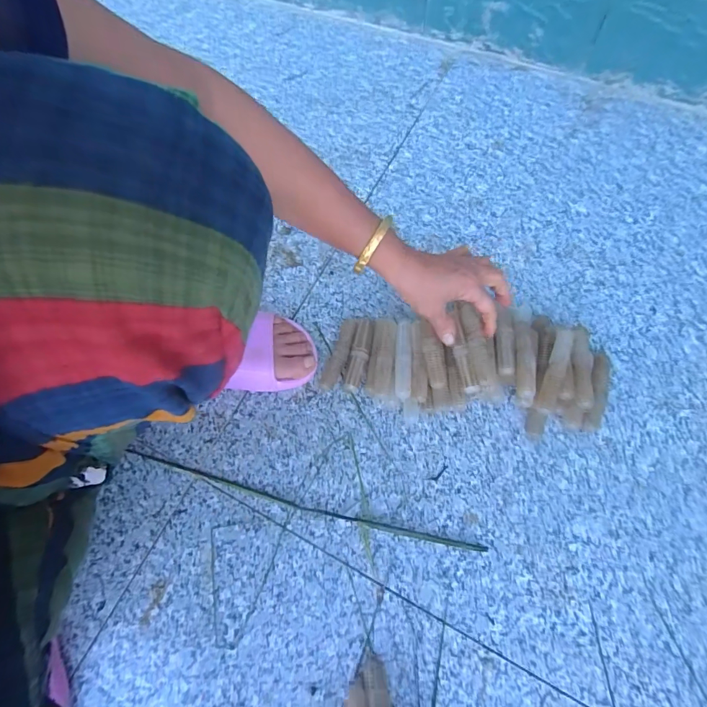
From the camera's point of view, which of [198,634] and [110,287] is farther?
[198,634]

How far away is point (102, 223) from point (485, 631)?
45.3cm

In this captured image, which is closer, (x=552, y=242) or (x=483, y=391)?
(x=483, y=391)

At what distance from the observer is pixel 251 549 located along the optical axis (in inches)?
16.54

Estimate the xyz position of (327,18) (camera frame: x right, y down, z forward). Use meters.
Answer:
(-0.050, -0.630, 0.743)

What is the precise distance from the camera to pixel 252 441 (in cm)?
45.5

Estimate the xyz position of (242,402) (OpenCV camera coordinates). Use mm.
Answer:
(-133, 59, 472)

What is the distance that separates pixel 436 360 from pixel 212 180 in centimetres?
32.9

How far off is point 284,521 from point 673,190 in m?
0.691

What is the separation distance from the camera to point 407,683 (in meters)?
0.372

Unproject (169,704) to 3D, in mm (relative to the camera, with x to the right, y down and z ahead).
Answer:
(-175, 334, 375)

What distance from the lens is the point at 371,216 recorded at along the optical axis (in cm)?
35.2

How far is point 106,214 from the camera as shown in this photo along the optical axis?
0.112m

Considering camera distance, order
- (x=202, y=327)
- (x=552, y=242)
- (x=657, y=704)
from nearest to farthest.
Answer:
1. (x=202, y=327)
2. (x=657, y=704)
3. (x=552, y=242)

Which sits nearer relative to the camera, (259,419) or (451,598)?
(451,598)

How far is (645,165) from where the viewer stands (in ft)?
1.928

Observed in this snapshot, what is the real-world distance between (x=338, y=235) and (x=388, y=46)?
0.571 meters

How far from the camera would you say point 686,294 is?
0.505 meters

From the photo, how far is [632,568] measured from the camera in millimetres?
397

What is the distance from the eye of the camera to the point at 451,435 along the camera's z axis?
45.2 cm

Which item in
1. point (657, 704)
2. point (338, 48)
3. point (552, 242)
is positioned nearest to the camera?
point (657, 704)

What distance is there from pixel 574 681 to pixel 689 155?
27.83 inches

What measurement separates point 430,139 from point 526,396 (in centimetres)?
43.9
